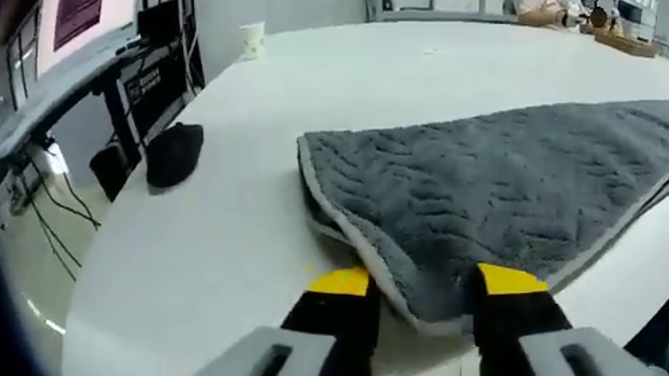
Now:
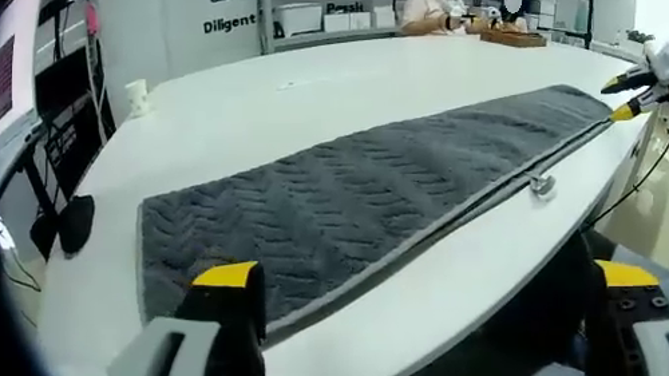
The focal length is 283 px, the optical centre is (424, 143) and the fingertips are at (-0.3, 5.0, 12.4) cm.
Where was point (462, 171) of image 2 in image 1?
[652, 157]
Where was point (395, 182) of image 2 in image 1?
[600, 158]
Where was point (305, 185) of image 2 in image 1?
[516, 146]
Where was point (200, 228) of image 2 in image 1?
[401, 176]
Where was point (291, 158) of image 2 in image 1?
[487, 117]
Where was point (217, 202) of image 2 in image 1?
[413, 151]
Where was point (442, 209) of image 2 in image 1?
[645, 188]
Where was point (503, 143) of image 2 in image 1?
[665, 140]
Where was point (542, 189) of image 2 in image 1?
out of view
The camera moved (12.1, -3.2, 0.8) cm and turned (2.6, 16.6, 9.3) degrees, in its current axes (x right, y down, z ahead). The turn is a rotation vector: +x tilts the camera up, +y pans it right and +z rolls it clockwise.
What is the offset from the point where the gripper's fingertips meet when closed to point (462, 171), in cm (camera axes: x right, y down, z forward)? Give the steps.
Same point in image 1: (652, 157)
Lens distortion: too large to triangulate
Estimated depth ≈ 27.4 cm
Right of the camera = (x - centre x) × depth / focal length = (462 - 424) × 27.4 / 283 = 3.7 cm
Down from the camera = (y - centre y) × depth / focal length = (171 - 143) × 27.4 / 283 = 2.7 cm
From the fingertips = (right, down, depth) - fingertips = (3.7, 2.7, 27.4) - (-0.3, 5.0, 12.4) = (4.0, -2.3, 15.0) cm
Between the fingers? no
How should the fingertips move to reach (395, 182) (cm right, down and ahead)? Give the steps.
Same point in image 1: (600, 158)
Lens distortion: too large to triangulate
Estimated depth ≈ 26.0 cm
Right of the camera = (x - centre x) × depth / focal length = (395 - 424) × 26.0 / 283 = -2.7 cm
Down from the camera = (y - centre y) × depth / focal length = (182 - 143) × 26.0 / 283 = 3.6 cm
From the fingertips = (right, down, depth) - fingertips = (-2.7, 3.6, 26.0) - (-0.3, 5.0, 12.4) = (-2.4, -1.4, 13.6) cm
Between the fingers? no
